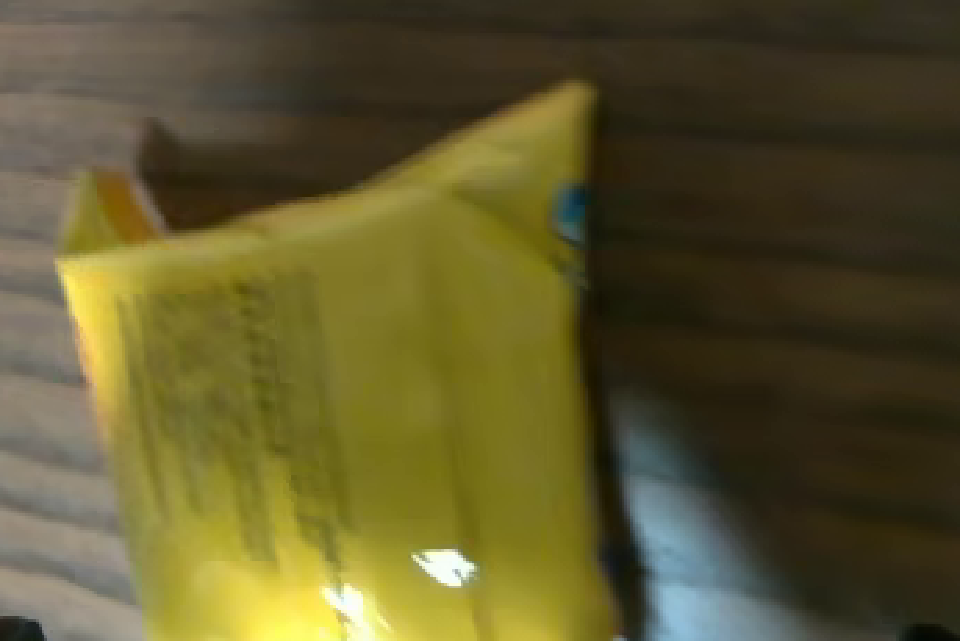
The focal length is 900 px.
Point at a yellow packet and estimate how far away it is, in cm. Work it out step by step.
Pixel: (326, 339)
Endpoints: (118, 486), (583, 426)
Size in the image = sqrt((583 - 118)^2 + (486 - 426)^2) = 469 px
True size ≈ 5.1 cm
Depth = focal length * true size / size in the image = 900 * 5.1 / 469 = 9.8 cm
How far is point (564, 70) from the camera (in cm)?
10.2
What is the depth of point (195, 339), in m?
0.09
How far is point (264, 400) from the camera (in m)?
0.09
